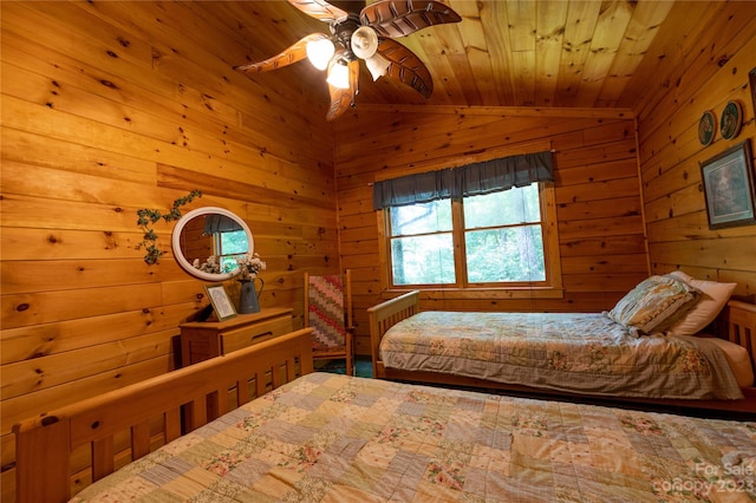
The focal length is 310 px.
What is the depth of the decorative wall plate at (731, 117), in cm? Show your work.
Endpoints: (732, 100), (730, 140)
Physical size ≈ 19.8 cm
Apparent size = √((732 − 730)² + (140 − 100)²) = 40 px
Distance = focal length × physical size ÷ apparent size = 310 × 19.8 ÷ 40 = 153.4 cm
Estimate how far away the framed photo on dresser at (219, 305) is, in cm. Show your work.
Endpoints: (214, 285), (228, 319)
Physical size ≈ 26.2 cm
Apparent size = √((228 − 214)² + (319 − 285)²) = 37 px
Distance = focal length × physical size ÷ apparent size = 310 × 26.2 ÷ 37 = 219.5 cm
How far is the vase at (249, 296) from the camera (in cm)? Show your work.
Endpoints: (249, 279), (249, 314)
Physical size ≈ 27.3 cm
Apparent size = 314 − 279 = 35 px
Distance = focal length × physical size ÷ apparent size = 310 × 27.3 ÷ 35 = 241.8 cm
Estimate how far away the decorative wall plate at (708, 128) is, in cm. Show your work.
Endpoints: (707, 110), (707, 146)
Physical size ≈ 20.2 cm
Apparent size = 146 − 110 = 36 px
Distance = focal length × physical size ÷ apparent size = 310 × 20.2 ÷ 36 = 173.9 cm
